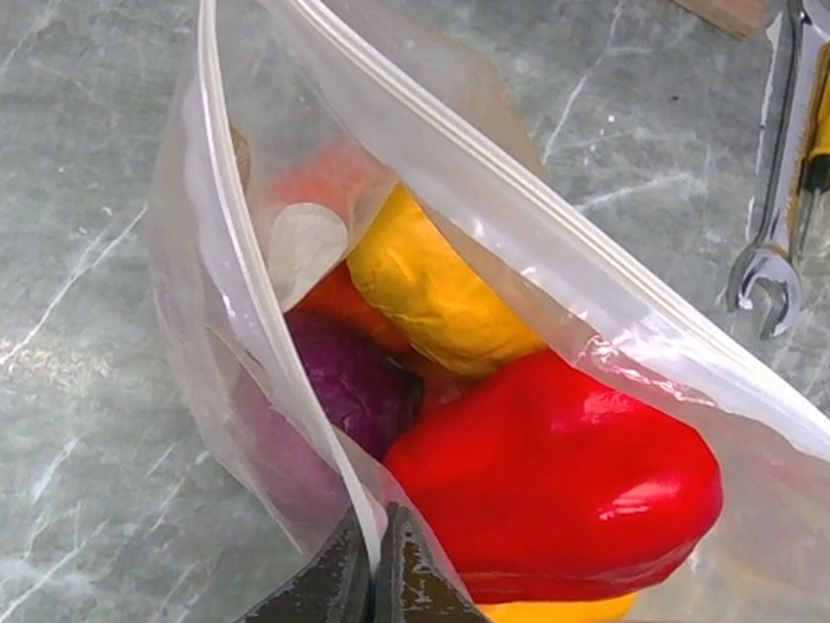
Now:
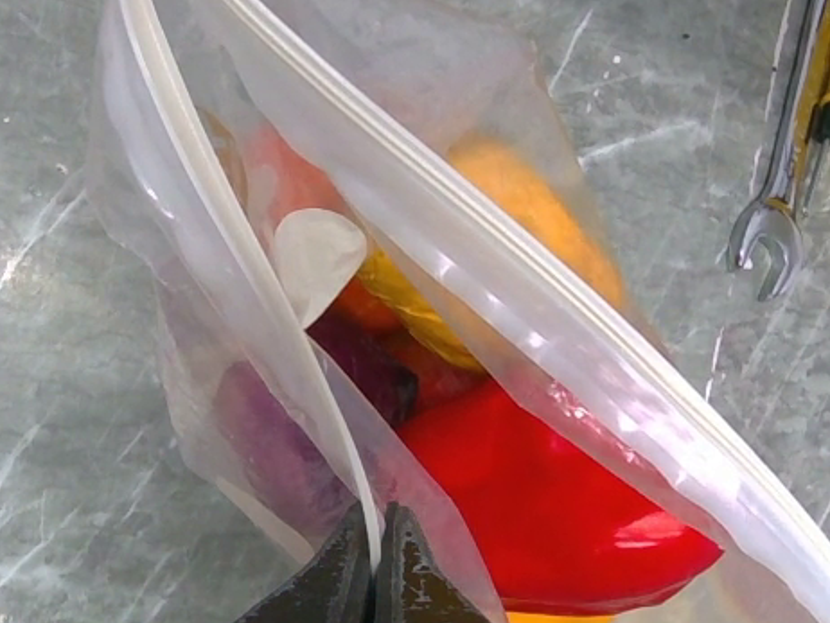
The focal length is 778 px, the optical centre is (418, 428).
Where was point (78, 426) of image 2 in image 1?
[112, 441]
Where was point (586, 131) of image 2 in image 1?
[584, 182]
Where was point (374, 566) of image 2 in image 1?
on the gripper
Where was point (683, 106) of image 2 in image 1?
[676, 160]
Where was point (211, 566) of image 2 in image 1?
[232, 579]
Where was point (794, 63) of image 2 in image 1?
[781, 123]
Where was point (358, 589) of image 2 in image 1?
on the gripper
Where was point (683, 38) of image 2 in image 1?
[673, 100]
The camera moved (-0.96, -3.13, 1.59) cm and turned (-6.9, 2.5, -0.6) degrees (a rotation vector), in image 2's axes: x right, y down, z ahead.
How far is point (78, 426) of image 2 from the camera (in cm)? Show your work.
Same point in image 1: (112, 441)
Lens distortion: small
Without the rotation = (112, 441) rotated by (6.9, -2.5, 0.6) degrees = (71, 343)
Shift in y = 343 - 426 = -83 px
Pixels from centre = 343 - 428 = -85 px
Depth = (focal length × move down - pixels from centre × move ahead) / shift = (778 × (-3.13) - (-85) × 1.59) / (-83) = (-2435.14 - (-135.15)) / (-83) = -2299.99 / (-83) = 27.7 cm
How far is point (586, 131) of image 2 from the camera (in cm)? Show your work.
Same point in image 1: (584, 182)
Lens distortion: small
Without the rotation = (584, 182) rotated by (6.9, -2.5, 0.6) degrees = (559, 79)
Shift in y = 79 - 131 = -52 px
Pixels from centre = 79 - 428 = -349 px
Depth = (focal length × move down - pixels from centre × move ahead) / shift = (778 × (-3.13) - (-349) × 1.59) / (-52) = (-2435.14 - (-554.91)) / (-52) = -1880.23 / (-52) = 36.2 cm
